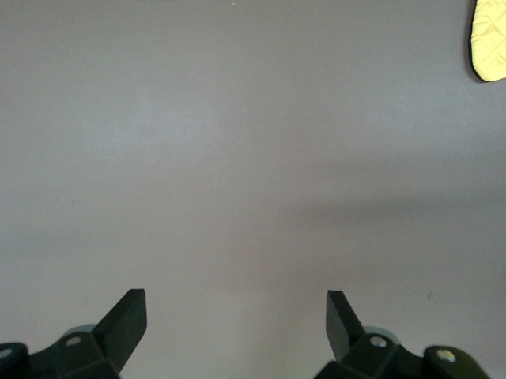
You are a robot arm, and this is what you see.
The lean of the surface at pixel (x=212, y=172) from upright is 90 degrees.
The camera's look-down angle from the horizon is 81 degrees.
